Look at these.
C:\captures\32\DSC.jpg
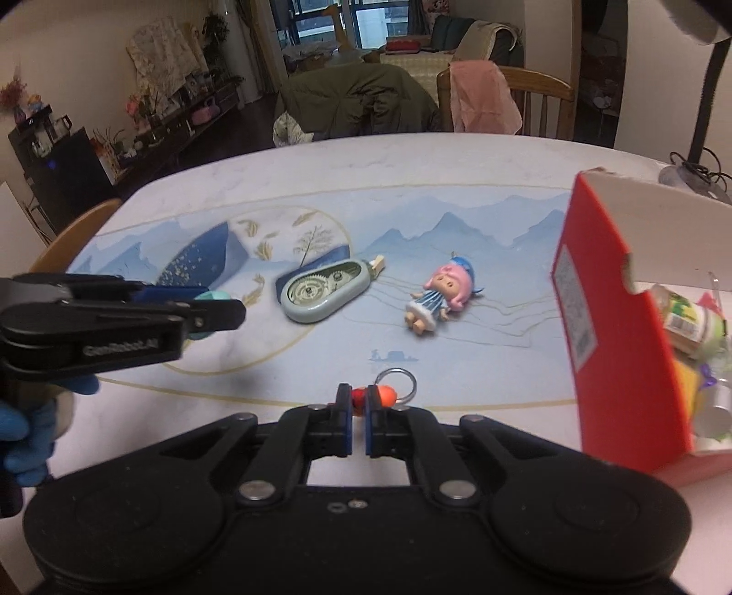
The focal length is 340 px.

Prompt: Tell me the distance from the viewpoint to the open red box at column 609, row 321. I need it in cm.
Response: 16.4

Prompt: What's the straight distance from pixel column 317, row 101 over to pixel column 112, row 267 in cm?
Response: 93.6

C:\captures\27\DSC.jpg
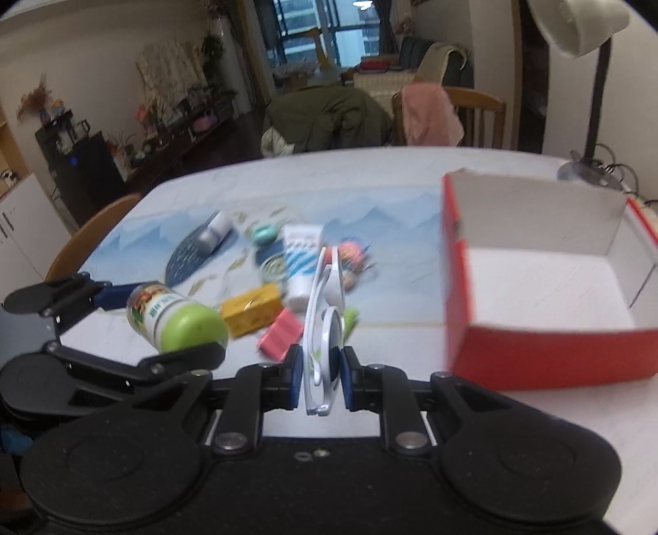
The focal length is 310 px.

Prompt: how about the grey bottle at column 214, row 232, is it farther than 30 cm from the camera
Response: Yep.

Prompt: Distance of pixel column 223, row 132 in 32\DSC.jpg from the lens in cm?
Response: 312.3

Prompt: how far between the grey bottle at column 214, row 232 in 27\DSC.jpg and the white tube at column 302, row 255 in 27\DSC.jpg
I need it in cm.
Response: 17.9

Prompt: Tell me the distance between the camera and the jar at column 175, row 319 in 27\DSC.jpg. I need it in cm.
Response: 15.4

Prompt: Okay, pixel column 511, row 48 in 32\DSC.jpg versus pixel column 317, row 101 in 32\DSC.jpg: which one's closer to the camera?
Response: pixel column 317, row 101 in 32\DSC.jpg

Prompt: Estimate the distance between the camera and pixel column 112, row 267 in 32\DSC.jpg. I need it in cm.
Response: 41.7

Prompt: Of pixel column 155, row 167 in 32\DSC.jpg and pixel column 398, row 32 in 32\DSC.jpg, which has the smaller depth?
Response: pixel column 155, row 167 in 32\DSC.jpg

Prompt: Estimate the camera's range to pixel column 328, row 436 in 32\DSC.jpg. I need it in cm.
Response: 9.1

